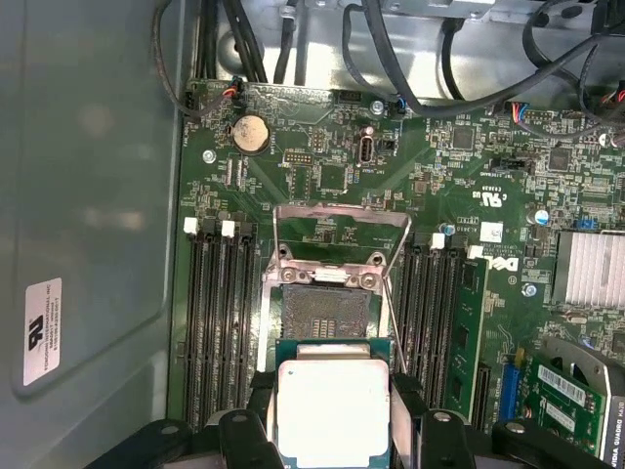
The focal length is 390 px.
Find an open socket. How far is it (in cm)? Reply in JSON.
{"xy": [325, 319], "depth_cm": 22.8}
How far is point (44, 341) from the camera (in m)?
0.12
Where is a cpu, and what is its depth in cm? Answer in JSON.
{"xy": [331, 410], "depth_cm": 14.2}
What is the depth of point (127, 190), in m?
0.17
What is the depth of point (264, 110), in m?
0.23
